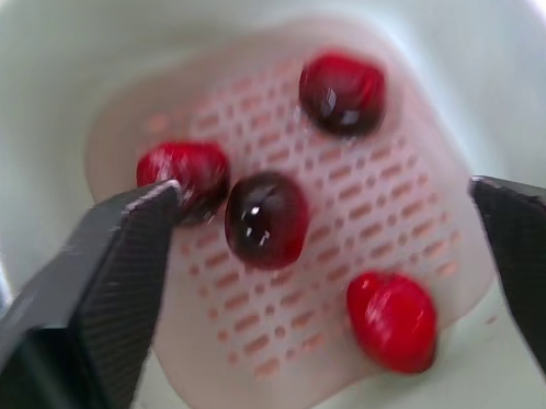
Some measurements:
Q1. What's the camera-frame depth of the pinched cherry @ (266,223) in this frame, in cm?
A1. 13 cm

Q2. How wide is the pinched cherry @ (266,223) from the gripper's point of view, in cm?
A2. 3 cm

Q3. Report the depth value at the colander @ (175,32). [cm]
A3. 14 cm

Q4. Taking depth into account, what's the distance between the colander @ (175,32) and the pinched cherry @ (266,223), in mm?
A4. 68 mm

